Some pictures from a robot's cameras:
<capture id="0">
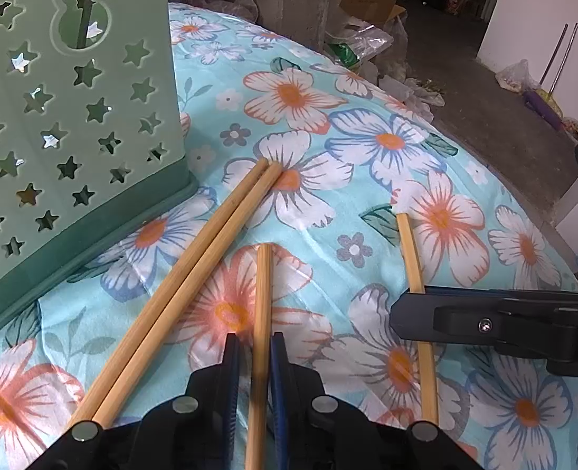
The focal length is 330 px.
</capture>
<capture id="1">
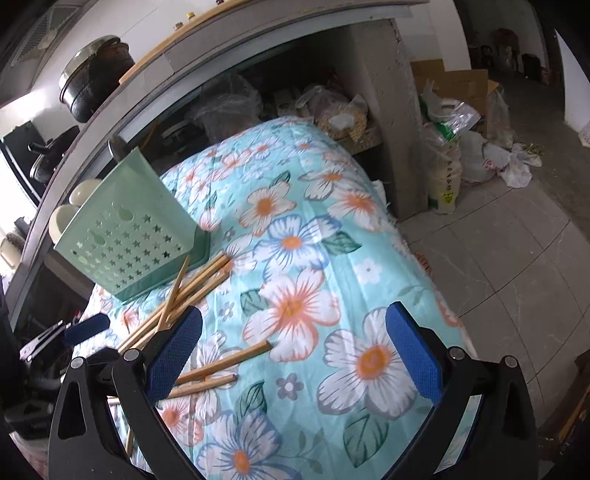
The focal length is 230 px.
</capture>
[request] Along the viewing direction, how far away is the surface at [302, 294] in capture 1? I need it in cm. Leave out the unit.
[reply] 16
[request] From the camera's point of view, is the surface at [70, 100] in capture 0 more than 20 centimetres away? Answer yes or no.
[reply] no
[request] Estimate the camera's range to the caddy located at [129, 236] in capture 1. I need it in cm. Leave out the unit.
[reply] 20
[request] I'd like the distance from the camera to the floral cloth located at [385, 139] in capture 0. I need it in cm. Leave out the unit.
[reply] 19
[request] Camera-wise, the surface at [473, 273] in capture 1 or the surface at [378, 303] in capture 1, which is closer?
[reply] surface at [378, 303] in capture 1
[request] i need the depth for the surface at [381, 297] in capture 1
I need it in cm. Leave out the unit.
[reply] 13
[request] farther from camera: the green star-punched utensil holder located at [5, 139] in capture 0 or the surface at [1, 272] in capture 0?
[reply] surface at [1, 272] in capture 0
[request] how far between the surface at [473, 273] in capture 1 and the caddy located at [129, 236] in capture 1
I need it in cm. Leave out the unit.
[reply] 80
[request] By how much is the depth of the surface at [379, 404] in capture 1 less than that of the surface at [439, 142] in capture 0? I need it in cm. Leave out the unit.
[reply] 10
